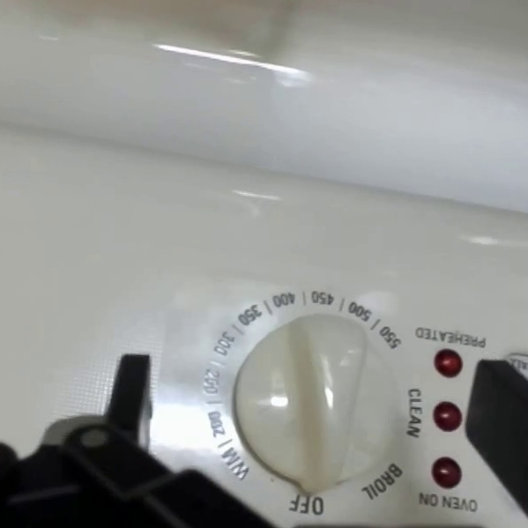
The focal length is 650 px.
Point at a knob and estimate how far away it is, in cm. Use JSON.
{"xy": [316, 390], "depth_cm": 20.4}
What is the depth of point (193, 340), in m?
0.212
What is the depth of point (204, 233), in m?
0.225
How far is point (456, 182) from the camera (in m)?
0.339
